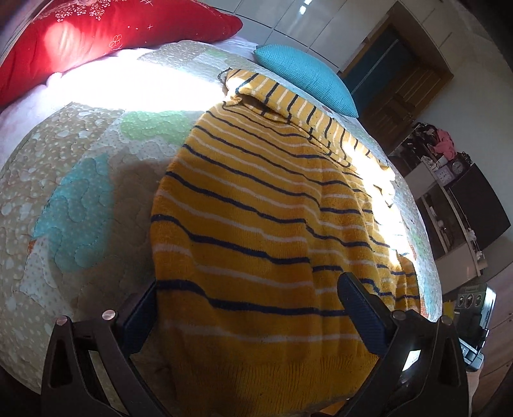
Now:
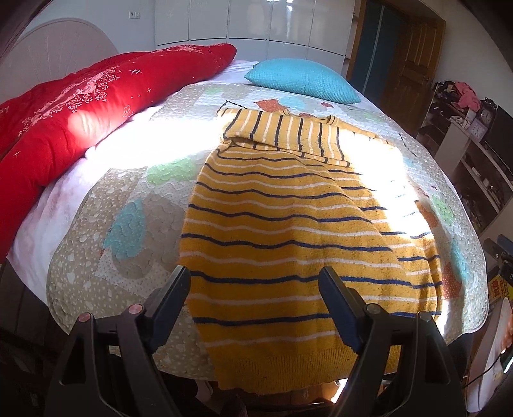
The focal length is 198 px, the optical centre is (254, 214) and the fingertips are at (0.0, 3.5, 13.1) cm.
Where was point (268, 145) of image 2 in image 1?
[279, 115]
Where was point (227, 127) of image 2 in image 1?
[242, 84]
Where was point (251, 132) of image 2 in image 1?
[266, 96]
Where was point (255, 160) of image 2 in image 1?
[263, 127]
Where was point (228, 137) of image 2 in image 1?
[240, 93]
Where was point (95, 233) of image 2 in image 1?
[24, 204]
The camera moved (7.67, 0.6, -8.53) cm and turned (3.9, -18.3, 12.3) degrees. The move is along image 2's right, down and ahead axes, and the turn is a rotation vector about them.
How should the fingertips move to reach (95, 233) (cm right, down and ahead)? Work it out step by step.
Same point in image 1: (24, 204)
Lens distortion: too large to triangulate
Estimated depth ≈ 19.6 cm
Right of the camera ≈ -20.9 cm
Down from the camera ≈ 2.5 cm
Offset = (right, down, depth) − fingertips = (-20.9, 2.5, 19.6) − (0.0, 3.5, 13.1) = (-20.9, -1.0, 6.5) cm
Between the fingers? no
